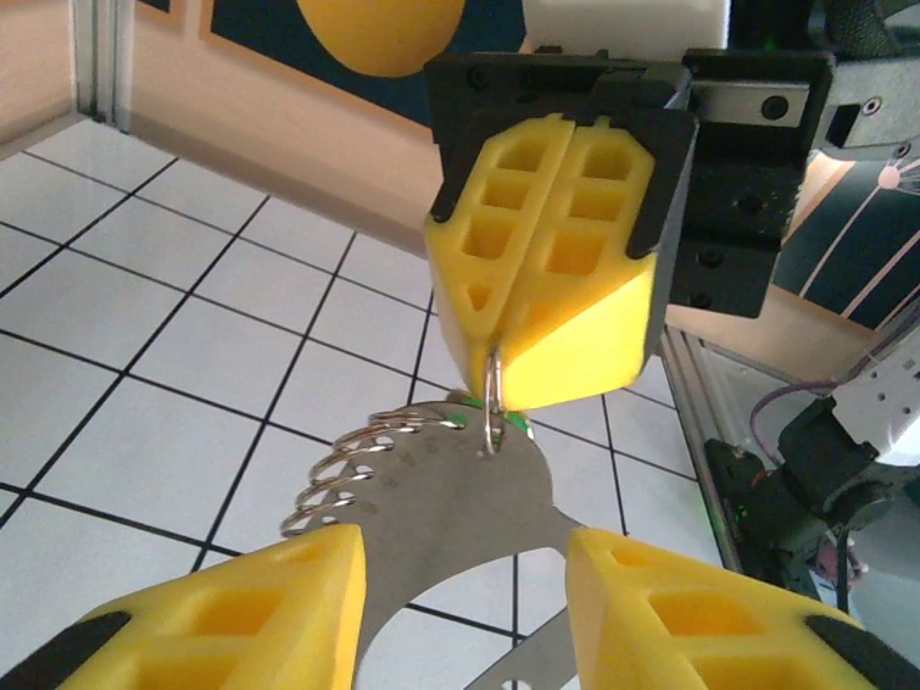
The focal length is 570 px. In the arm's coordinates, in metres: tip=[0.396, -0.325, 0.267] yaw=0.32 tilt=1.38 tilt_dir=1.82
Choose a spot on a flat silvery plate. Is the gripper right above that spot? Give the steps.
Flat silvery plate: pixel (431, 496)
Where the gripper would land: below the image
Error right in the image ~ -0.001 m
Error up in the image ~ 0.023 m
Image right, in the arm's axes = (cos(yaw), sin(yaw)) = (cos(0.32), sin(0.32)) = (0.949, 0.315)
Image up, in the arm's axes = (-sin(yaw), cos(yaw)) = (-0.315, 0.949)
Move = error right * image right + error up * image up = -0.001 * (0.949, 0.315) + 0.023 * (-0.315, 0.949) = (-0.008, 0.022) m
Goal = tip + move = (0.396, -0.325) + (-0.008, 0.022) = (0.388, -0.303) m
Distance to move = sqrt((-0.008)**2 + 0.022**2) = 0.023 m
Lined up (within 0.02 m)? 0.023 >= 0.02, so no
